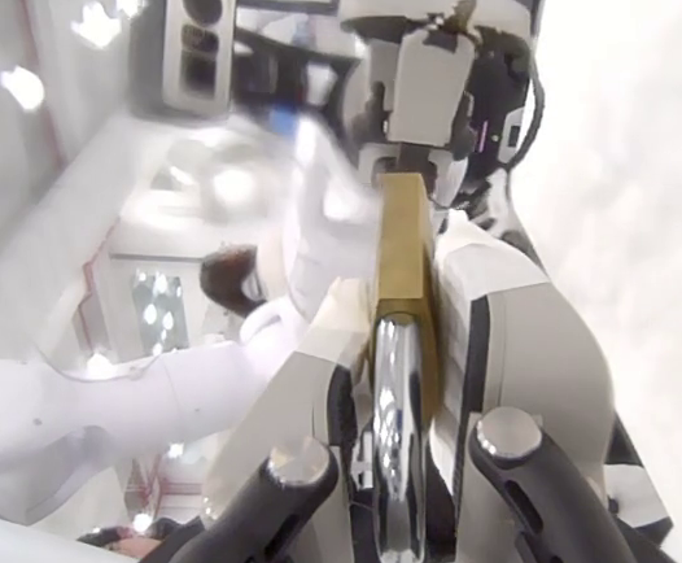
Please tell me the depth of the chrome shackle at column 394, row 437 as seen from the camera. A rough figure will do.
10 cm.
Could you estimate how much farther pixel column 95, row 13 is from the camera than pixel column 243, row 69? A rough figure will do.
481 cm.
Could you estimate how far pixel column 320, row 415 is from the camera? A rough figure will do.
10 cm.
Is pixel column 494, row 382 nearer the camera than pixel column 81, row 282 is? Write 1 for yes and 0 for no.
1
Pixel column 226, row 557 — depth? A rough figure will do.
7 cm.
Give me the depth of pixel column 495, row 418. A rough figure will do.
8 cm.
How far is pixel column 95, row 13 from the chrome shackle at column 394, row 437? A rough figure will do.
573 cm.
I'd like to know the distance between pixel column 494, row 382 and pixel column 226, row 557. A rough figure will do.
4 cm.
